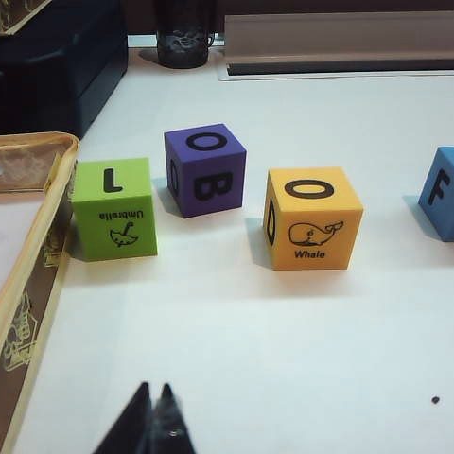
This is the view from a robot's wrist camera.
Can you tell me if the green cube located at column 113, row 209 is right or left of the purple cube located at column 206, row 169 in this shot?
Left.
Direction check: does moving the yellow-orange cube located at column 311, row 218 to the green cube located at column 113, row 209 mean going left or right in the image?
Left.
Is the gripper opening of 4 centimeters too narrow to fit around the purple cube located at column 206, row 169?
Yes.
